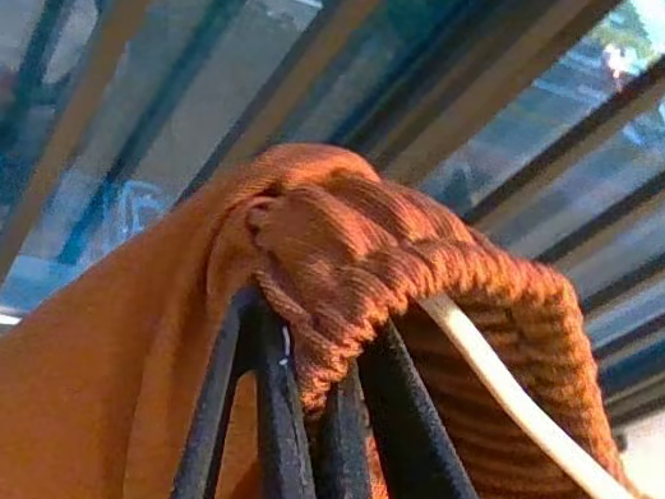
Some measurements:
point (614, 45) distance to camera (centimeters): 68.7
camera-to-point (170, 163) distance (centimeters): 70.8
camera depth of point (416, 249) (centimeters): 13.4
the gathered waistband located at (429, 275) depth from viewpoint (centimeters): 13.1
relative depth point (19, 285) wrt point (463, 295) (centimeters): 70.1
depth reading for point (484, 372) (centimeters): 14.1
